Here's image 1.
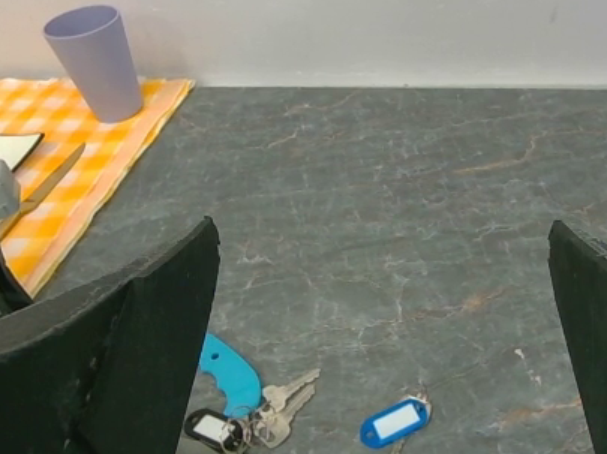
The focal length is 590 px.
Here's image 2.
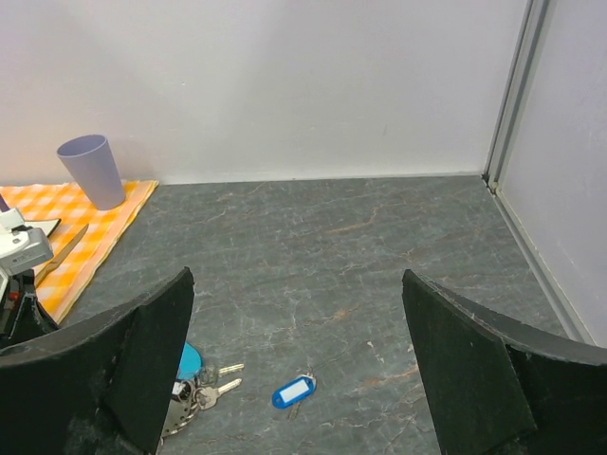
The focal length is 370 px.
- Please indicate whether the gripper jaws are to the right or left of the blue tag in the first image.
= left
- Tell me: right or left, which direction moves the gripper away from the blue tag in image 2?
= right
